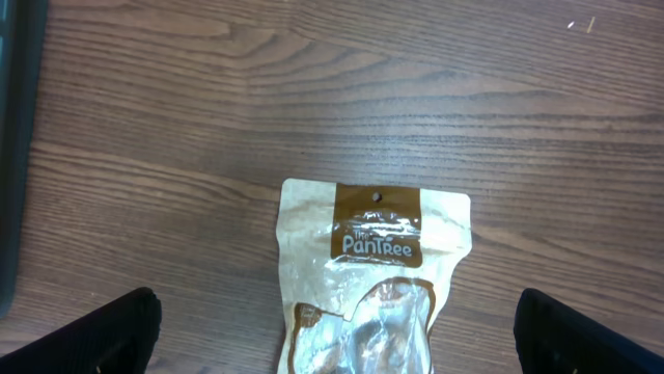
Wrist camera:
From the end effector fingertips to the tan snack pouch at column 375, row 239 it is 168mm.
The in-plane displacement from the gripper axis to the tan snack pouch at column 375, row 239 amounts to 33mm to the right and 78mm down.
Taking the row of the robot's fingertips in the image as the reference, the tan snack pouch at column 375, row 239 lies above it.
